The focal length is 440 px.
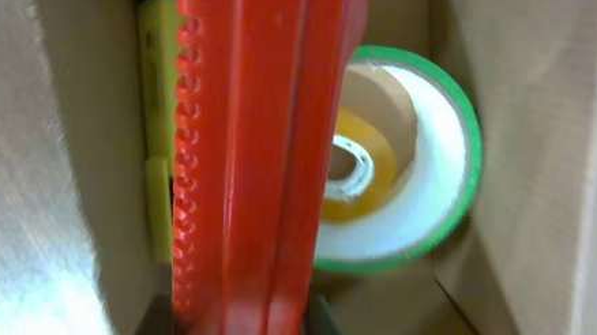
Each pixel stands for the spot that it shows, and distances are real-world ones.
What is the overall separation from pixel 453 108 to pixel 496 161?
2.6 cm

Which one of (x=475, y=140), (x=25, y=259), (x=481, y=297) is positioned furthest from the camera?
(x=25, y=259)

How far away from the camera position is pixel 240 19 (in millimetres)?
63

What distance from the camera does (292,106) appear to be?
0.224 ft

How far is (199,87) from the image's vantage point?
66mm

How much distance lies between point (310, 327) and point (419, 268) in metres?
0.178

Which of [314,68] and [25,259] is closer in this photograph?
[314,68]

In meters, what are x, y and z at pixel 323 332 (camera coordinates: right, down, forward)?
(0.004, 0.027, 0.075)

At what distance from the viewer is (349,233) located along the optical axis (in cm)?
20.5

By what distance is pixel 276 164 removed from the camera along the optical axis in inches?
2.81

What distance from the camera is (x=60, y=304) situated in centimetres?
23.4

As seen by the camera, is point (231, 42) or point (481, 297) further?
point (481, 297)

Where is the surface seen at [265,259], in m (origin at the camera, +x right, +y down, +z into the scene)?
(-0.006, 0.016, 0.077)

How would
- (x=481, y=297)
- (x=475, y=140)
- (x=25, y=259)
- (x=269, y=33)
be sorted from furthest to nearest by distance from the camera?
(x=25, y=259) > (x=481, y=297) > (x=475, y=140) > (x=269, y=33)

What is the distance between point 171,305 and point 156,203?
108 millimetres

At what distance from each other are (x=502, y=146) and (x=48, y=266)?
225mm

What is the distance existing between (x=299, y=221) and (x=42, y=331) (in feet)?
0.768

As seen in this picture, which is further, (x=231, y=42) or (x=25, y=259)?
(x=25, y=259)

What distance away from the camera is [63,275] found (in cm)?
22.9

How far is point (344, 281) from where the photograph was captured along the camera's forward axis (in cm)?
24.0

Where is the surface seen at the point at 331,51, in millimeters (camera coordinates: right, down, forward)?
(5, -17, 67)

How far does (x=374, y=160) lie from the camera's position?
0.212 metres
